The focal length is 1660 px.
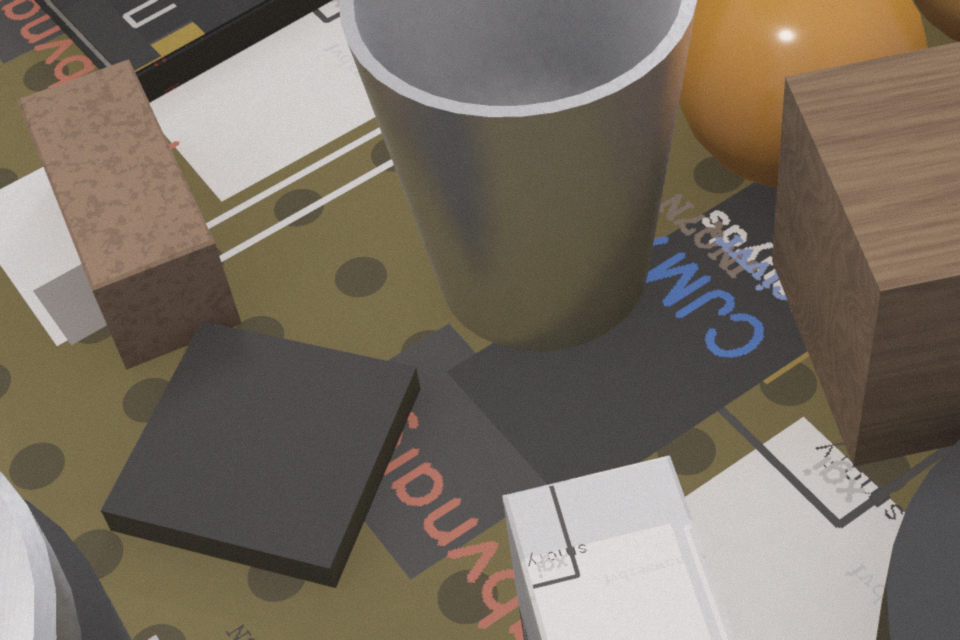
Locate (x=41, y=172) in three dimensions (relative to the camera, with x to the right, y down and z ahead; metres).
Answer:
(-0.120, -0.040, 0.455)

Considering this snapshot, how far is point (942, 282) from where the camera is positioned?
32.6 cm

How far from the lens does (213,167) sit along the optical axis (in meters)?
0.450

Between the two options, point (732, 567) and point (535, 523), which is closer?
point (535, 523)

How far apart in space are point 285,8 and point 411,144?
14.9cm

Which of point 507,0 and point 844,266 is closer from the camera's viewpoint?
point 844,266

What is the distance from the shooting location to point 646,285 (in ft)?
1.350

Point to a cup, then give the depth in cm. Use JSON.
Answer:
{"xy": [531, 176], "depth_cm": 34.1}

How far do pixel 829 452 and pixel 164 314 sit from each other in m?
0.160

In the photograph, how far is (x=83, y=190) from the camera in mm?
404

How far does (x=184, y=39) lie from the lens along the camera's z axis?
0.466 m

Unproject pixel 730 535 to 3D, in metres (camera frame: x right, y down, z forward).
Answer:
(0.055, 0.047, 0.366)

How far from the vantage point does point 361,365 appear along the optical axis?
393 mm

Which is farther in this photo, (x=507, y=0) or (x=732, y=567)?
(x=507, y=0)

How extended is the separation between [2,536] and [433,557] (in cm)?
17.6

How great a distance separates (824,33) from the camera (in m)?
0.384

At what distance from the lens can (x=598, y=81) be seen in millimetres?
399

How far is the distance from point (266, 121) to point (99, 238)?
0.081 metres
